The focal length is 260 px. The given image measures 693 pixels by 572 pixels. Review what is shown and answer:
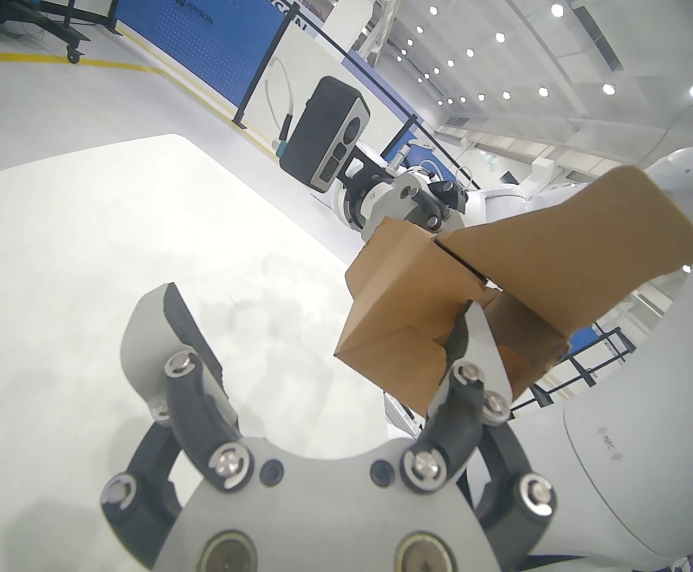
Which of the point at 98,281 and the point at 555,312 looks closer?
the point at 555,312

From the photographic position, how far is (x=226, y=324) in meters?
0.332

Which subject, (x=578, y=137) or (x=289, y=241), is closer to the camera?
(x=289, y=241)

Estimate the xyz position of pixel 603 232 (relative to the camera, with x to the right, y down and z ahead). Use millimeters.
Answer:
(81, -17, 71)

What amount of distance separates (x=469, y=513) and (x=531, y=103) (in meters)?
6.947

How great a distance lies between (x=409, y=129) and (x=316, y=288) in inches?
106.12

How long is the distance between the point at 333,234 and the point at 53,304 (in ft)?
7.678

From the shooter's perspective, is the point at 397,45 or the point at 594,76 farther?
the point at 397,45

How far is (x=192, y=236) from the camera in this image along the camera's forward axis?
38.9 cm

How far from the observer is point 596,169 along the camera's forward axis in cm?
398.0

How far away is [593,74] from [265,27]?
15.028ft

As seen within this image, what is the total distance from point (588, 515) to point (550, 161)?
6357 millimetres

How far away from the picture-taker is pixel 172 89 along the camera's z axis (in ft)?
7.294

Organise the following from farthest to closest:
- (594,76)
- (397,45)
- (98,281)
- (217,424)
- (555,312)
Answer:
(397,45), (594,76), (98,281), (555,312), (217,424)

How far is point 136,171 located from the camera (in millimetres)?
392

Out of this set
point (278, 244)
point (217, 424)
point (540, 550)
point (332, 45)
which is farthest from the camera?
point (332, 45)

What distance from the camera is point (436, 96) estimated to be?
571.0 cm

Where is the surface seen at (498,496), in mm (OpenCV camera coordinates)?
(44, 54, 64)

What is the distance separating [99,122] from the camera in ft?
4.318

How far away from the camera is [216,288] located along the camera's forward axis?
35.9cm

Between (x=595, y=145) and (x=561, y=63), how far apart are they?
139.6 centimetres

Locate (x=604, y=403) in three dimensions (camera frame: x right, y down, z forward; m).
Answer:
(0.338, 0.140, 0.292)

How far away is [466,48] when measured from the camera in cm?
461.6
